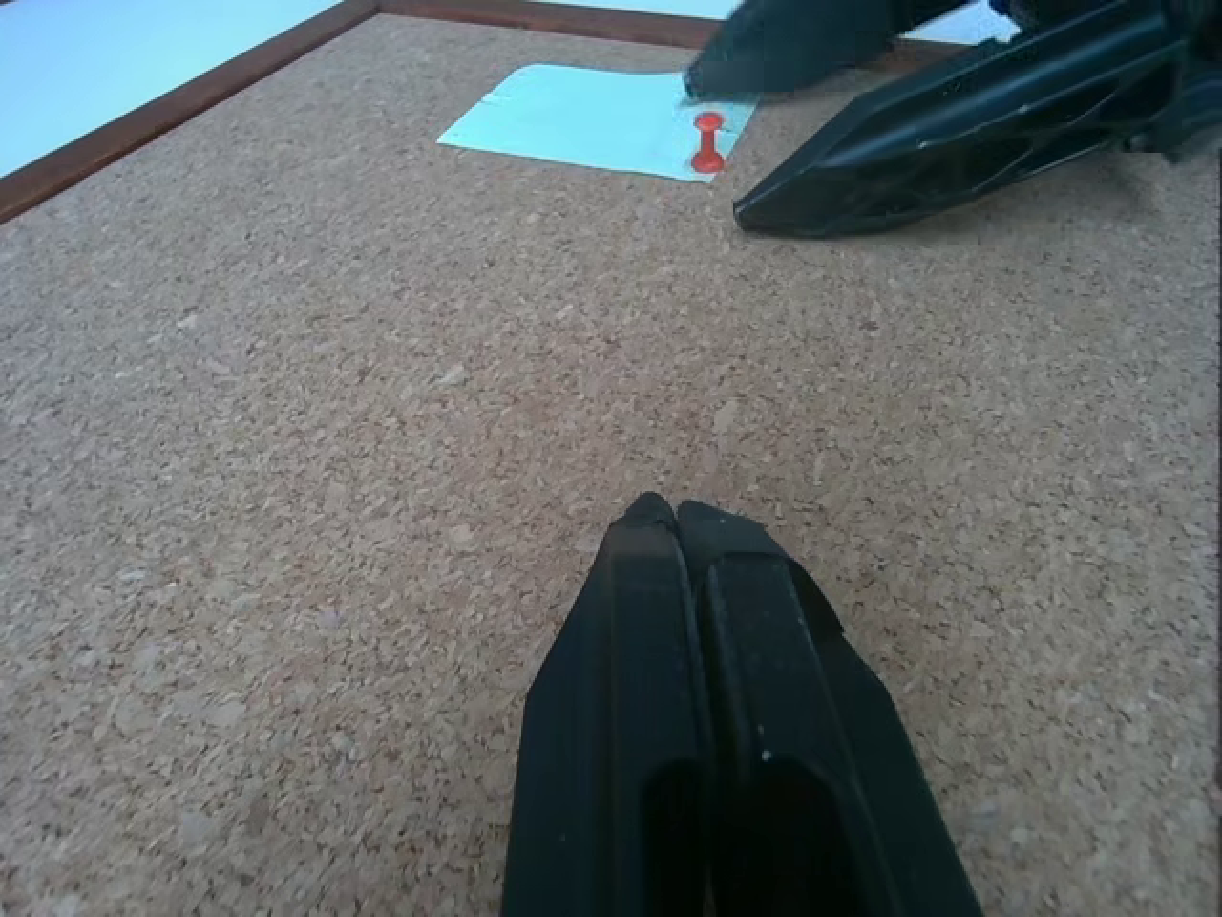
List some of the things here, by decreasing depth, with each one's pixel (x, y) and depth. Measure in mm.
1. light blue paper note: [636, 123]; 195 mm
2. red push pin: [707, 159]; 179 mm
3. cork board: [323, 419]; 130 mm

